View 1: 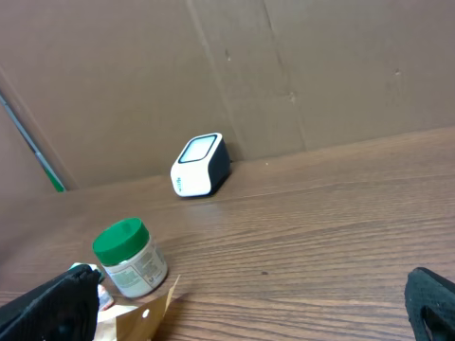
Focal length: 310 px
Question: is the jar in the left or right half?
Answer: left

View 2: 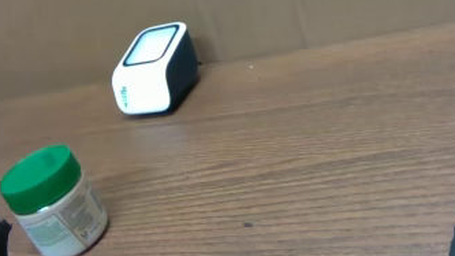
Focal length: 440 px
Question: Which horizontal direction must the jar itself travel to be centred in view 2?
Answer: right

